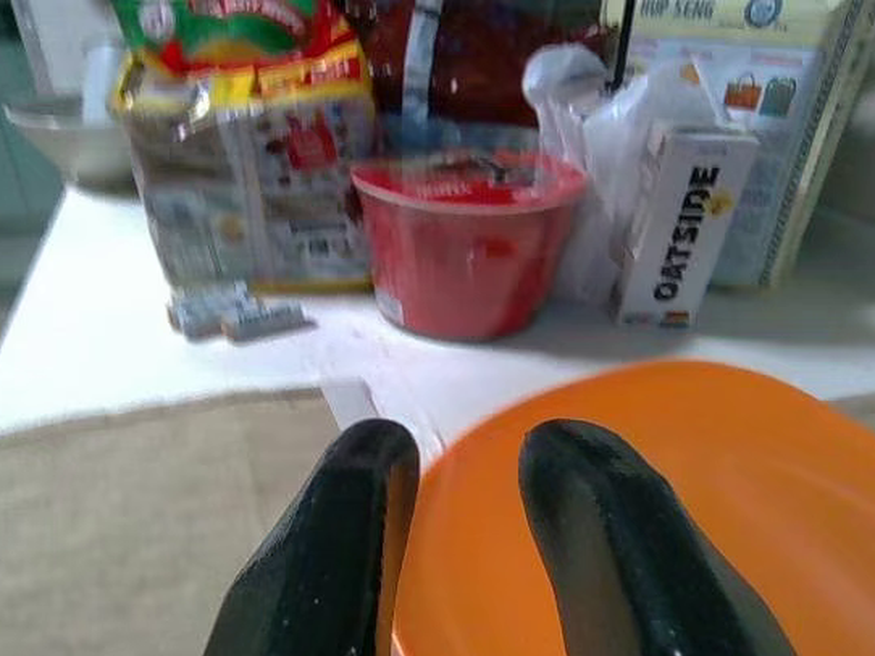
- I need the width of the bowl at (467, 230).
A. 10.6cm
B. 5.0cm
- A
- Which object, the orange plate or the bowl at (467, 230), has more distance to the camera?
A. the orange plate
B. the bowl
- B
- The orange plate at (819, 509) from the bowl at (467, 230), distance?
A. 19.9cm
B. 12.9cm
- A
